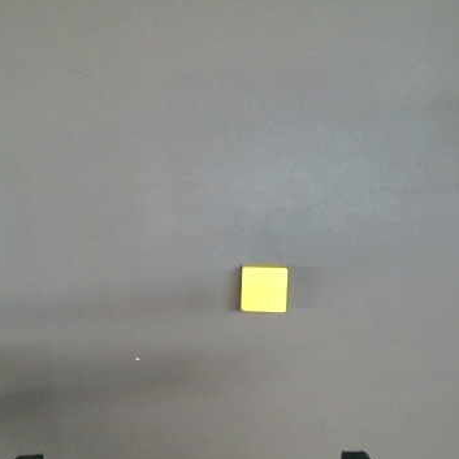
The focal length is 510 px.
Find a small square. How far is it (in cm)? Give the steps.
Location: (263, 284)
Edge pixels: (242, 288), (286, 290)
Span in the image = sqrt((286 - 242)**2 + (290 - 288)**2) = 44 px
Real span ~ 4.8 cm
Distance = focal length * real span / span in the image = 510 * 4.8 / 44 = 55.6 cm
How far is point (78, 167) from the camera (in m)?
0.589
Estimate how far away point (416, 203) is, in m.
0.580
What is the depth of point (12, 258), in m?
0.602
